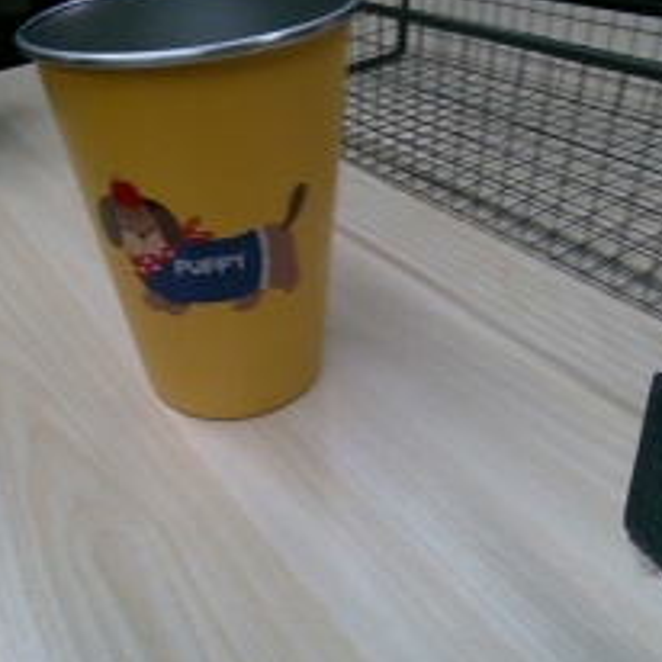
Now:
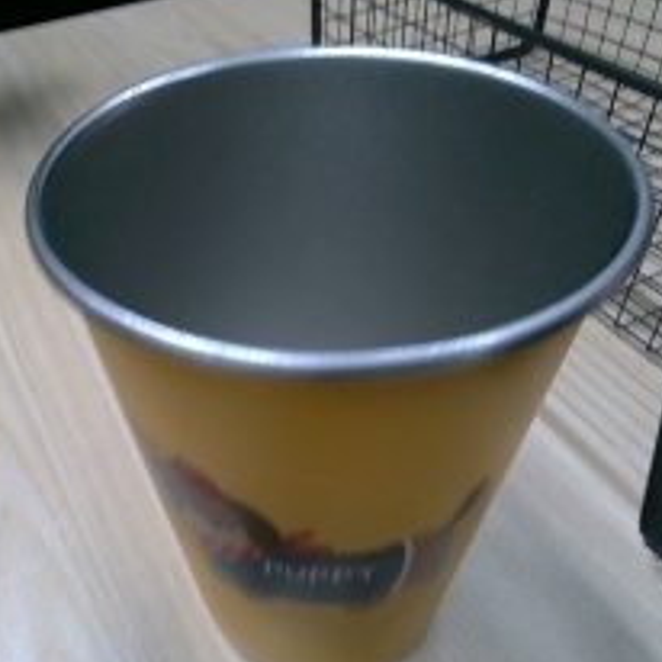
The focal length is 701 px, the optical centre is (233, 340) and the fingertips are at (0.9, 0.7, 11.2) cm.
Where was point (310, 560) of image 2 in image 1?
[201, 248]
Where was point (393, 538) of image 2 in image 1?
[250, 227]
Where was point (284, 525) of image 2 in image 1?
[180, 215]
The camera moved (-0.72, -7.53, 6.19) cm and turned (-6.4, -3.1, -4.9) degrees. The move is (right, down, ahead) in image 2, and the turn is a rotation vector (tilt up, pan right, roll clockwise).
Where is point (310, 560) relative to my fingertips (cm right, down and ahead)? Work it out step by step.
In image 1: (201, 248)
Lens distortion: small
With the camera's turn undone = (201, 248) rotated by (6.4, 3.1, 4.9) degrees = (250, 166)
Shift in y = 166 - 560 = -394 px
Pixels from centre = 166 - 340 = -174 px
Depth = (focal length * move down - pixels from centre * move ahead) / shift = (701 * (-7.53) - (-174) * 6.19) / (-394) = (-5278.53 - (-1077.06)) / (-394) = -4201.47 / (-394) = 10.7 cm
Right of the camera = (x - centre x) * depth / focal length = (310 - 233) * 10.7 / 701 = 1.2 cm
Down from the camera = (y - centre y) * depth / focal length = (560 - 340) * 10.7 / 701 = 3.4 cm
From the fingertips = (right, down, depth) - fingertips = (1.2, 3.4, 10.7) - (0.9, 0.7, 11.2) = (0.3, 2.7, -0.5) cm
Between the fingers? no
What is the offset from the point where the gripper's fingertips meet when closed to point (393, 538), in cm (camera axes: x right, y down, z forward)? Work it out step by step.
In image 1: (250, 227)
Lens distortion: small
With the camera's turn undone = (250, 227) rotated by (6.4, 3.1, 4.9) degrees = (302, 148)
Shift in y = 148 - 538 = -390 px
Pixels from centre = 148 - 340 = -192 px
Depth = (focal length * move down - pixels from centre * move ahead) / shift = (701 * (-7.53) - (-192) * 6.19) / (-390) = (-5278.53 - (-1188.48)) / (-390) = -4090.05 / (-390) = 10.5 cm
Right of the camera = (x - centre x) * depth / focal length = (393 - 233) * 10.5 / 701 = 2.4 cm
Down from the camera = (y - centre y) * depth / focal length = (538 - 340) * 10.5 / 701 = 3.0 cm
From the fingertips = (right, down, depth) - fingertips = (2.4, 3.0, 10.5) - (0.9, 0.7, 11.2) = (1.5, 2.3, -0.7) cm
Between the fingers? no
